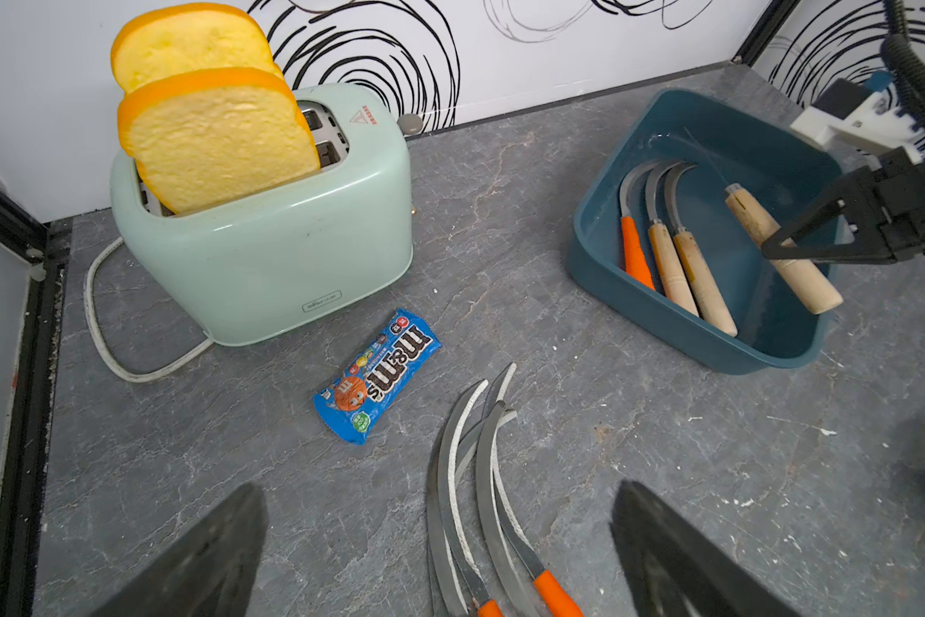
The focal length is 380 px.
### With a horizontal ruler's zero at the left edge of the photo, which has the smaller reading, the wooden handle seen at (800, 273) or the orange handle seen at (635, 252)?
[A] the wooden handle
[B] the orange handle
[B] the orange handle

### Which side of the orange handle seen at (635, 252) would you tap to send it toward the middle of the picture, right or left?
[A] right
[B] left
[A] right

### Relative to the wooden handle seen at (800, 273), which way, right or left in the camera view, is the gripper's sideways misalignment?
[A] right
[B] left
[B] left

